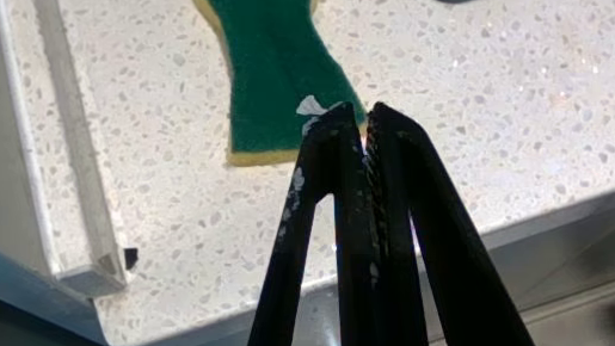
the sponge at (271, 44) depth value:
31.9 cm
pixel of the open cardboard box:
can't see any open cardboard box
